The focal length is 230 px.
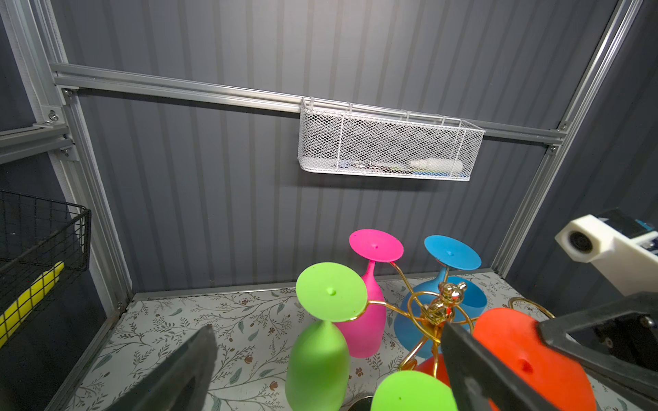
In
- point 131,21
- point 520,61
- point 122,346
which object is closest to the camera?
point 131,21

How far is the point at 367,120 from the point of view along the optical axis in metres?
0.42

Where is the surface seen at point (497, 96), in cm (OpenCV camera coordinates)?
(43.5, -26.7, 59.7)

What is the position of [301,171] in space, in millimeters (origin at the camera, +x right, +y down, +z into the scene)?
(-70, -80, 571)

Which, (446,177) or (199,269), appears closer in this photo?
(446,177)

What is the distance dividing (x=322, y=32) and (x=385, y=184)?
36.3 centimetres

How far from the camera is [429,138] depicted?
1.516 feet

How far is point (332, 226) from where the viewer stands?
0.66m

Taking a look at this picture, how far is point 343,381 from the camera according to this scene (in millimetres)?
273

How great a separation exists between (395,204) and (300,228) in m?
0.28

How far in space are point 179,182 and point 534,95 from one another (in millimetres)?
927

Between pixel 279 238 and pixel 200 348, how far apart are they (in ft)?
1.84

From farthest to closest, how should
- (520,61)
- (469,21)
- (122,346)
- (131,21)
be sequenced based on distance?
(520,61)
(469,21)
(122,346)
(131,21)

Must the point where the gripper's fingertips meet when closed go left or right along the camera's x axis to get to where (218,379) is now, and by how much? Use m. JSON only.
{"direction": "left", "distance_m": 0.210}

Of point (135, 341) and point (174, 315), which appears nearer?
point (135, 341)

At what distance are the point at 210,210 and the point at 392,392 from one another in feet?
1.75

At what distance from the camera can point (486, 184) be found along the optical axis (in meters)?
0.71

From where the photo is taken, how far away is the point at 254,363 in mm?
468

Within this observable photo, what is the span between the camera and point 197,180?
1.724 ft

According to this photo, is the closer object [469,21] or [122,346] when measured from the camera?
[122,346]

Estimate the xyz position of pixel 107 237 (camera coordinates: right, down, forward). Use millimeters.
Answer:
(-498, 66, 516)

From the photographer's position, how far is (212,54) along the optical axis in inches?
17.30

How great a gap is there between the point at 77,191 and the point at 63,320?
0.23 metres

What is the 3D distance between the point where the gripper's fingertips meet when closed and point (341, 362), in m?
0.21

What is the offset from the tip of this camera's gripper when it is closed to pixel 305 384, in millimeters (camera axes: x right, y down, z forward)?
(-26, 138, 167)

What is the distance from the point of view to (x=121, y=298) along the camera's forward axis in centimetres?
57.3

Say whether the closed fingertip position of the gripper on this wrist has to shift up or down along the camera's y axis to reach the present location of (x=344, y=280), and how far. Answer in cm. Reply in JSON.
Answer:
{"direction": "down", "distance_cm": 2.7}
